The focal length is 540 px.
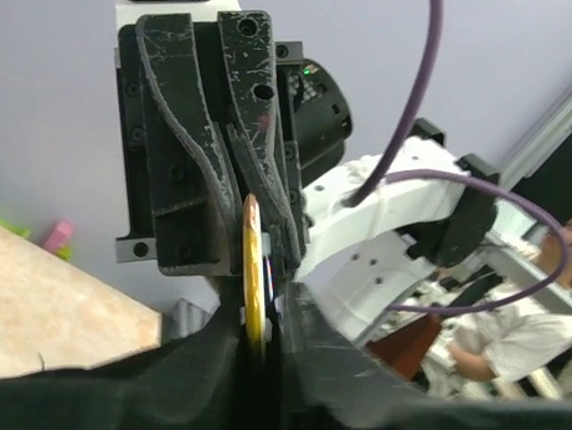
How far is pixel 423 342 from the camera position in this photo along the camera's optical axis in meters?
1.094

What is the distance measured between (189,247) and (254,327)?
9.8 cm

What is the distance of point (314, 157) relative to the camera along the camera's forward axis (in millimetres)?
324

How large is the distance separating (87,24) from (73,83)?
0.079 meters

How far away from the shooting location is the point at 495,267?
3.738ft

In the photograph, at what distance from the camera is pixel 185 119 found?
183mm

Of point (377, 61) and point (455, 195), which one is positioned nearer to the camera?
point (455, 195)

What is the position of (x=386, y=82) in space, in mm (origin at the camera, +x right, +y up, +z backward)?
(143, 189, -777)

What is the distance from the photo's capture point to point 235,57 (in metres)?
0.205

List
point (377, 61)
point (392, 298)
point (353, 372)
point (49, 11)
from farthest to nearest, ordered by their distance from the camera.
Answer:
point (377, 61) > point (49, 11) > point (392, 298) > point (353, 372)

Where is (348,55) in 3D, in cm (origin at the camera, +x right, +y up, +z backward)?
(8.5, 22.0, -75.0)

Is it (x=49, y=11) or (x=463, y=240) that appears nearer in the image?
(x=463, y=240)

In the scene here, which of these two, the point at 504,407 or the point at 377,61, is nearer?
the point at 504,407

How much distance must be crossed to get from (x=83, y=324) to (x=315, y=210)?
1.380ft

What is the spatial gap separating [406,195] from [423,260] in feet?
0.426

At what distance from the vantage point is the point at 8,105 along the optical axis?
698mm

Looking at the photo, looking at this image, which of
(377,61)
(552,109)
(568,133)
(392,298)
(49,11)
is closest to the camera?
(392,298)

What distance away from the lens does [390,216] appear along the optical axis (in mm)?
440

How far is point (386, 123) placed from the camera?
0.801m

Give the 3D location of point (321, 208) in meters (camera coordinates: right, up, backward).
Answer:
(0.025, 0.005, -0.385)

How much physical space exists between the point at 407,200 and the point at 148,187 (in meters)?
0.269

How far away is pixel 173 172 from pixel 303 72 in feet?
0.436

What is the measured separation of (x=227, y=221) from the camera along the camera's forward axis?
14.3 cm
